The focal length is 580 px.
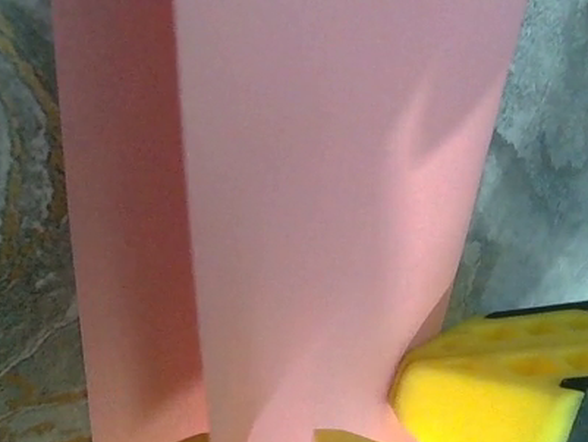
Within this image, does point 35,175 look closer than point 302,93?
Yes

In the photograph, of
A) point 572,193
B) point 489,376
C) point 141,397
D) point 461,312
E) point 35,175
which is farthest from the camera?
point 572,193

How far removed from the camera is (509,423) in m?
0.124

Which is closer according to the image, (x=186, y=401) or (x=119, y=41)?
(x=119, y=41)

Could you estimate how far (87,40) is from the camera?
0.064 metres

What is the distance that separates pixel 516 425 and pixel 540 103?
0.271 feet

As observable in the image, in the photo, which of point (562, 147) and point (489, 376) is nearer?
point (489, 376)

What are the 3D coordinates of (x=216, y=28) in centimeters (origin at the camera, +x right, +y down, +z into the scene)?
(-1.0, -2.5, 7.6)

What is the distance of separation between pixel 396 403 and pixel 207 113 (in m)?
0.094

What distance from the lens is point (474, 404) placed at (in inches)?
5.08

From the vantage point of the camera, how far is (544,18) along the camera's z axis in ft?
0.466

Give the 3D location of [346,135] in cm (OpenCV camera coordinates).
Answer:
(0.9, -1.5, 10.2)

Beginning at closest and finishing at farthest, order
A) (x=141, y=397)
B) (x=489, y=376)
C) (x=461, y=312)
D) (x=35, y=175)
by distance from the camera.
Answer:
1. (x=35, y=175)
2. (x=141, y=397)
3. (x=489, y=376)
4. (x=461, y=312)

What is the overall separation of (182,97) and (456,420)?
3.87 inches

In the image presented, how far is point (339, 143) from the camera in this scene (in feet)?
0.331

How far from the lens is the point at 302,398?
11.7cm

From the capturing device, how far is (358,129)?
10.3cm

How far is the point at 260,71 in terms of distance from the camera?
0.084 metres

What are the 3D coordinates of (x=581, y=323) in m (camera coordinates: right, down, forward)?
(0.076, 0.027, 0.154)

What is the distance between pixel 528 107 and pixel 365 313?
71mm

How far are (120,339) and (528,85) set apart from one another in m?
0.118

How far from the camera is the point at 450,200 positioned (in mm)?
136
